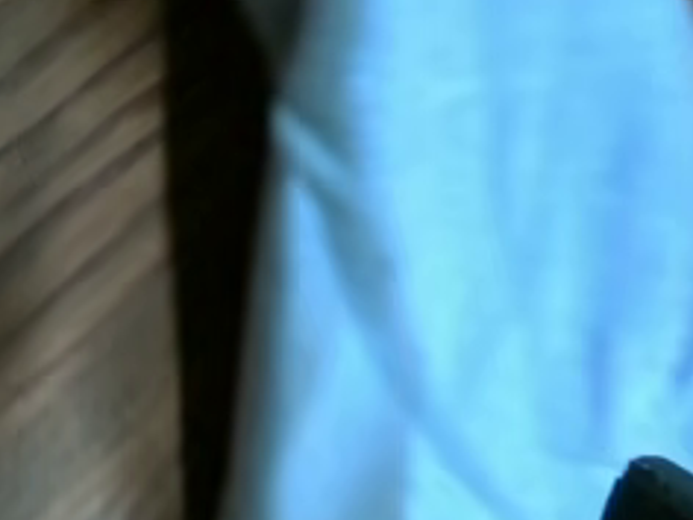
1. The surface at <239, 60> nearer to the lens than the surface at <333, 107>?
A) Yes
B) No
B
2. Seen from the camera, which is farther off, the surface at <621, 436> or the surface at <359, 324>?
A) the surface at <359, 324>
B) the surface at <621, 436>
B
3. In three-dimensional space, how far apart are the surface at <124, 368> and the surface at <230, 71>?
A) 13 millimeters
B) 51 millimeters
C) 26 millimeters
D) 6 millimeters
B
4. How far away from the viewer does the surface at <124, 368> sit?
A) 296 millimeters
B) 145 millimeters
B
5. So how far away from us is the surface at <230, 71> in this picture?
A) 155 millimeters
B) 291 millimeters
C) 544 millimeters
A
6. For the log: distance between the surface at <239, 60> and the surface at <333, 107>?
A) 48 millimeters
B) 27 millimeters
A
